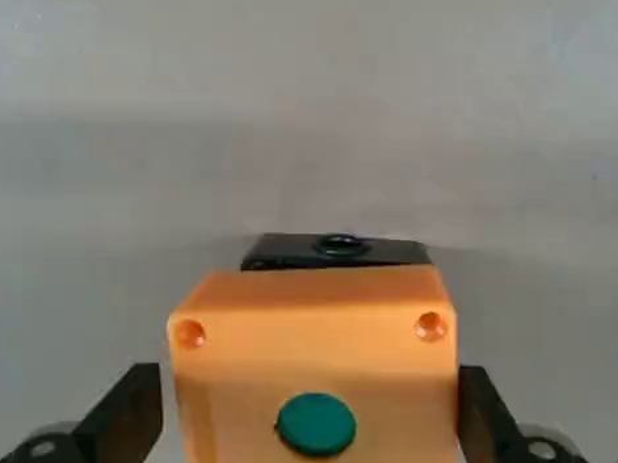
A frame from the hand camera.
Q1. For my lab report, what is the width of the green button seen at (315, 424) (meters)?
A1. Best guess: 0.02 meters.

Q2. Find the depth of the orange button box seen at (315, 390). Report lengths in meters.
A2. It's 0.13 meters away.

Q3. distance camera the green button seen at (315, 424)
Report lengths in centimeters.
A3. 13 centimeters or so.

